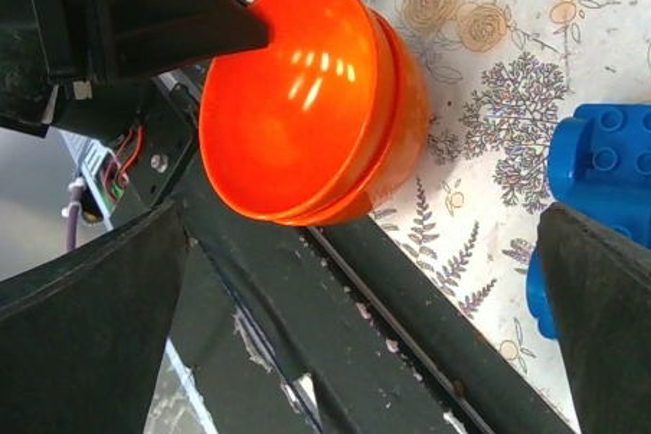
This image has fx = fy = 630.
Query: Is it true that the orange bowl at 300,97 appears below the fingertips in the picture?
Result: no
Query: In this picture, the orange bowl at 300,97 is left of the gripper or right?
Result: left
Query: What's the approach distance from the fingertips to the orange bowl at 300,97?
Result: about 0.147 m
